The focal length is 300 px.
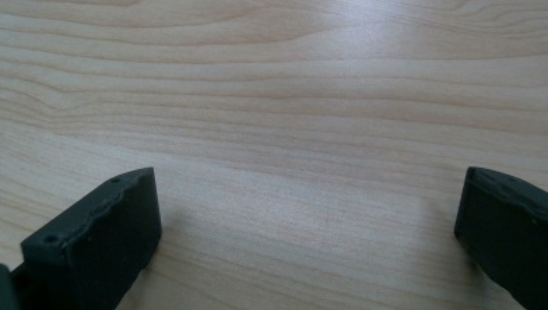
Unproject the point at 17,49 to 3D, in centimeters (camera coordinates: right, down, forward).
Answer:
(-11.3, -4.6, 13.6)

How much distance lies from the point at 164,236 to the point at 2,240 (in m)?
0.052

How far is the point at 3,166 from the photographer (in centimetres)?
11.0

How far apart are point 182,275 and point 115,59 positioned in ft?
0.318

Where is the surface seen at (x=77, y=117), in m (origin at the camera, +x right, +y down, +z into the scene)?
(-0.076, -0.014, 0.119)

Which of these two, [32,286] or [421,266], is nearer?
[32,286]

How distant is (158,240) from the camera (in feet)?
0.317

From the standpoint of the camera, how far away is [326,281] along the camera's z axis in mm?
90

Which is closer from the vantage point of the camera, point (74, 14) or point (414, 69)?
point (414, 69)

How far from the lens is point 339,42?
0.440ft

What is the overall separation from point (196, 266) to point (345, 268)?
0.046 meters

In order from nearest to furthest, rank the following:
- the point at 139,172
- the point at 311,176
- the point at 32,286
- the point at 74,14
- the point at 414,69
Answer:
the point at 32,286
the point at 139,172
the point at 311,176
the point at 414,69
the point at 74,14

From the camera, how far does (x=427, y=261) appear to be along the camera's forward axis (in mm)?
92

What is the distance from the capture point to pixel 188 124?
11.6 cm

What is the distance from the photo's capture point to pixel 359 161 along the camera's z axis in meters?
0.108

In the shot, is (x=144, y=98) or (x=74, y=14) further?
(x=74, y=14)

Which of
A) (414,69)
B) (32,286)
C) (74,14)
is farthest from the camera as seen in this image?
(74,14)

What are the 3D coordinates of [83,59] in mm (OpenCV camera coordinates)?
(-82, -41, 133)

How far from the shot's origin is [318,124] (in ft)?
0.377

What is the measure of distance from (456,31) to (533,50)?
0.033 meters

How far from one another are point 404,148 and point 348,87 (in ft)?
0.109

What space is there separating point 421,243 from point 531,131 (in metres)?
0.065

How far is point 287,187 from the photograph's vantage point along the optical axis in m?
0.104
